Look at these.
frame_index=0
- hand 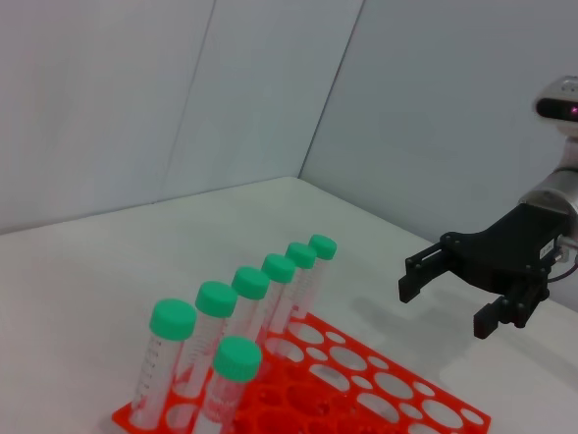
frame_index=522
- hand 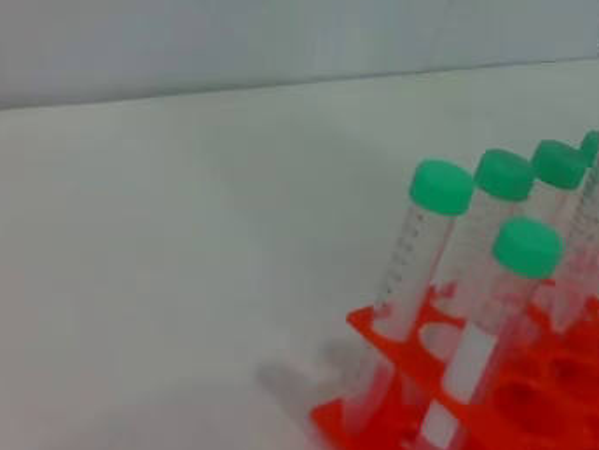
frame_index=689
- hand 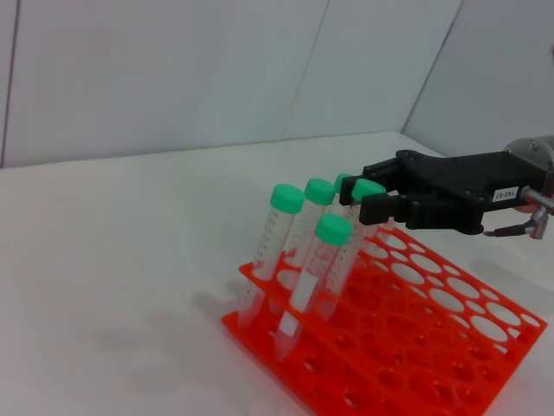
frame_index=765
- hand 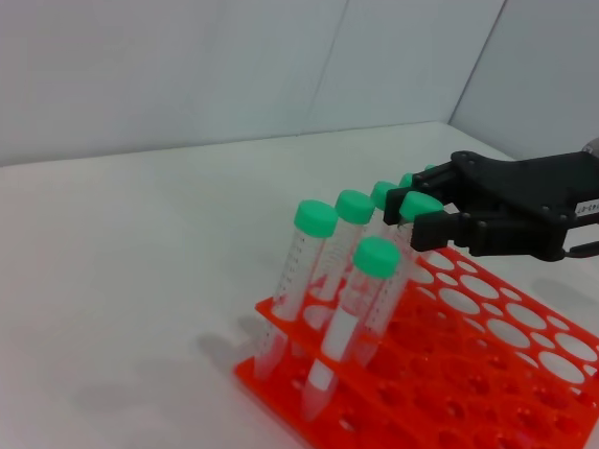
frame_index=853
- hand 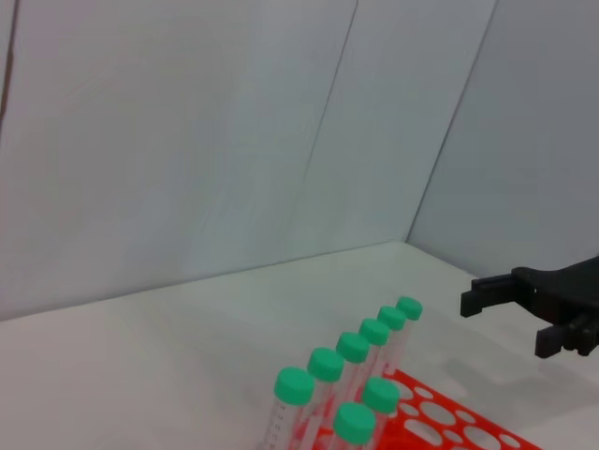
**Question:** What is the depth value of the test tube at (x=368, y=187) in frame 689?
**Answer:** 35.9 cm, roughly.

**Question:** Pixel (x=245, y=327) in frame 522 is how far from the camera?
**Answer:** Around 45.3 cm.

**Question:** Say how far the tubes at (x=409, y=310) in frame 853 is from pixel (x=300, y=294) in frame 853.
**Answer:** Best guess: 28.6 cm.

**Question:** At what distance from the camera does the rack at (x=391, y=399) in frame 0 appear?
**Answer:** Maybe 39.7 cm.

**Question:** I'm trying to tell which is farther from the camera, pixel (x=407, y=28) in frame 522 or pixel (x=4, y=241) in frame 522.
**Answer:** The farther one is pixel (x=407, y=28) in frame 522.

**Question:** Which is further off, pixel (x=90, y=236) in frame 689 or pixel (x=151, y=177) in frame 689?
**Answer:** Pixel (x=151, y=177) in frame 689 is deeper.

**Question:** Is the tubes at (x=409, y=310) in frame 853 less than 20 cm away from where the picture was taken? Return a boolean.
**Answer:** False

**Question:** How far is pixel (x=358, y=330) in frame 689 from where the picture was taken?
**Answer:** About 34.4 cm from the camera.

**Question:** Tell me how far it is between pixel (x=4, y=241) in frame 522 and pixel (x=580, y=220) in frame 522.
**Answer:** That's roughly 23.6 cm.

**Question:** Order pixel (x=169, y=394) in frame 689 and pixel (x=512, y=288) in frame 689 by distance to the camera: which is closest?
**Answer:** I'd say pixel (x=169, y=394) in frame 689.

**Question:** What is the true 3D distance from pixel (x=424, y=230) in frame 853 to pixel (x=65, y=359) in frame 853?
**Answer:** Straight line: 73.9 cm.

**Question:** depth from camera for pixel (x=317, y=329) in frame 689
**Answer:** Looks like 33.1 cm.

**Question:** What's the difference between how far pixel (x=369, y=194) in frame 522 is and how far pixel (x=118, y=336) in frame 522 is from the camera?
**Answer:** 16.7 cm.

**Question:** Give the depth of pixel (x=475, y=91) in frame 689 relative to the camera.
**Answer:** About 95.3 cm from the camera.

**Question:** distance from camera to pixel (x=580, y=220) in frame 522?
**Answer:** Approximately 41.5 cm.

